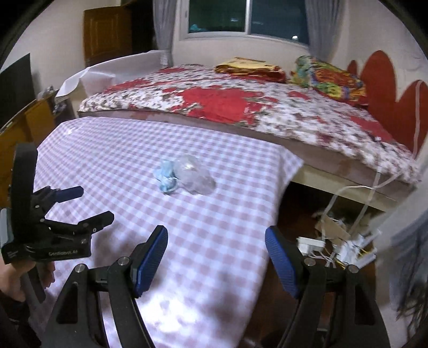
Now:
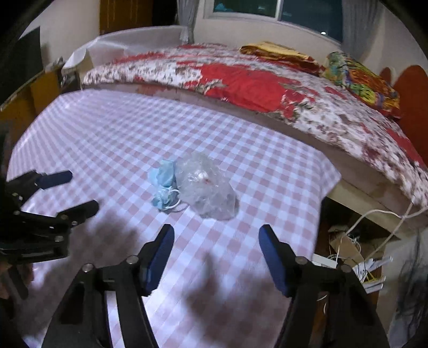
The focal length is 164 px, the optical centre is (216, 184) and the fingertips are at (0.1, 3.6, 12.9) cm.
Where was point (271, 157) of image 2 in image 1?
[239, 154]
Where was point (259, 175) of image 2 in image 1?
[230, 166]
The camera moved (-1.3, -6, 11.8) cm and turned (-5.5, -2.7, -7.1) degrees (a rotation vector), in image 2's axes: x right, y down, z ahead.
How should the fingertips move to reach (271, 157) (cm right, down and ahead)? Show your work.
Same point in image 1: (239, 154)
Lens distortion: too large to triangulate
Estimated depth ≈ 29.6 cm
Right of the camera ≈ 10.5 cm
Down from the camera ≈ -5.0 cm
Offset = (right, down, depth) − fingertips = (10.5, -5.0, 29.6) − (0.1, 3.6, 12.9) = (10.4, -8.6, 16.7) cm
Is that point where the fingertips would close? no
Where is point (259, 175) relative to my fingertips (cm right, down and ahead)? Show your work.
Same point in image 1: (230, 166)
Lens distortion: small
Corrected for the turn = (230, 166) rotated by (5.5, 2.7, 7.1) degrees = (241, 152)
Parallax in y = 152 − 175 = -23 px
Pixels from centre = 152 − 184 = -32 px
Depth = (focal length × move down − pixels from centre × move ahead) ÷ parallax = (164 × (-6) − (-32) × 11.8) ÷ (-23) = (-984 − (-377.6)) ÷ (-23) = -606.4 ÷ (-23) = 26.4 cm
Right of the camera ≈ 7.2 cm
Down from the camera ≈ -1.4 cm
Offset = (right, down, depth) − fingertips = (7.2, -1.4, 26.4) − (0.1, 3.6, 12.9) = (7.1, -5.0, 13.5) cm
Is that point where the fingertips would close? no
